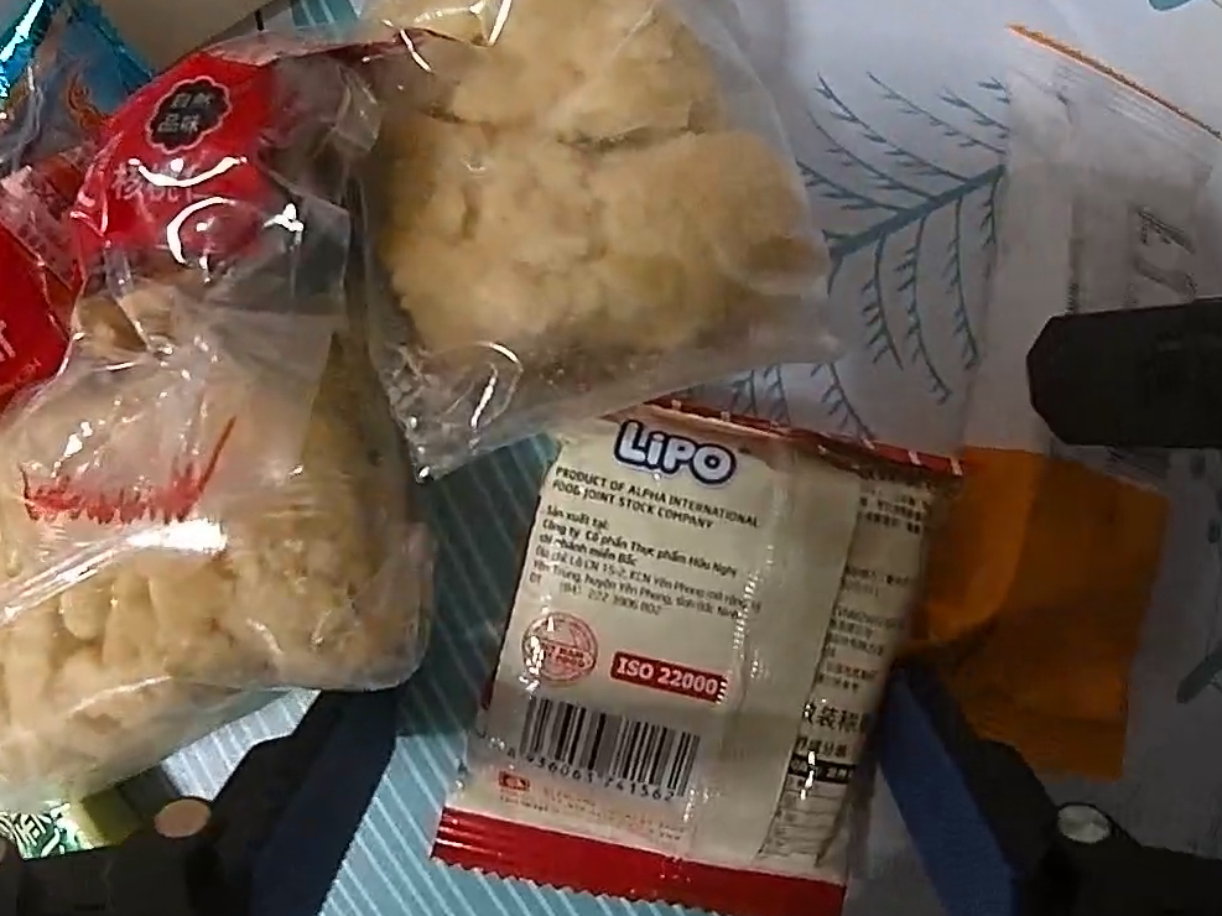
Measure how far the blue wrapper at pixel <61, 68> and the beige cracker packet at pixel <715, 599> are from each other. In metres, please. It's about 0.137 m.
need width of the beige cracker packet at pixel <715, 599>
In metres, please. Roughly 0.057 m.
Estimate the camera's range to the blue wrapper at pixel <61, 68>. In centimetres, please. 8.7 cm.
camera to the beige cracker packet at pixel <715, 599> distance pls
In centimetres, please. 11.0 cm from the camera.
